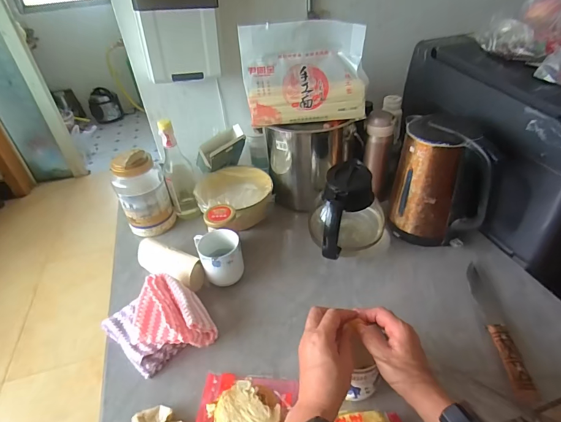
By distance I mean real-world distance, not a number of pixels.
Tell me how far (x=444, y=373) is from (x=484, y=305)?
0.465 feet

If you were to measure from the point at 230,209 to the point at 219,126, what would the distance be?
34.2cm

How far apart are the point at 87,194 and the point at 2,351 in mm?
870

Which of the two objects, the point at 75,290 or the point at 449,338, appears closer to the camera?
the point at 449,338

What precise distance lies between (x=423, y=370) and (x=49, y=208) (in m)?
1.989

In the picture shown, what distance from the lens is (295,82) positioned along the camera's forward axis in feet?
2.232

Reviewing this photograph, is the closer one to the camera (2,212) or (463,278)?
(463,278)

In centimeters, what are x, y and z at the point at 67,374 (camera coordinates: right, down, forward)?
(-69.8, 53.6, 114.9)

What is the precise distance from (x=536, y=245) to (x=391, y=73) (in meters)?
0.616

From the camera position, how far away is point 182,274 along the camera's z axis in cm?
65.3

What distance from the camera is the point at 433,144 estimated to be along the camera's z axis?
60.8cm

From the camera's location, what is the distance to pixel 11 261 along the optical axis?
1.588 m

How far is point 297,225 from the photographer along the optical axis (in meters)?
0.903

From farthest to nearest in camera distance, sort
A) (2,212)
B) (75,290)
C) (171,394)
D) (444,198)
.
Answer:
(2,212), (75,290), (444,198), (171,394)

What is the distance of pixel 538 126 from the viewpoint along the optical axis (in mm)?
582

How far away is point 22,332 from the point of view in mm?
1300

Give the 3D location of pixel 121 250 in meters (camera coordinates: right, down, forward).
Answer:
(-0.348, 0.086, 0.766)

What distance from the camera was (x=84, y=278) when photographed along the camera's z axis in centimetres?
146.5

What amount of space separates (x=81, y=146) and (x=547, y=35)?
7.628ft

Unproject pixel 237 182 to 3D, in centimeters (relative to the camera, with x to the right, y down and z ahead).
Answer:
(-10.4, -7.0, 85.9)

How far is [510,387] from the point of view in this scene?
493mm

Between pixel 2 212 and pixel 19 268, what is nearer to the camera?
pixel 19 268

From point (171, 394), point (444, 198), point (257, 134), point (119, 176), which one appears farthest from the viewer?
point (257, 134)
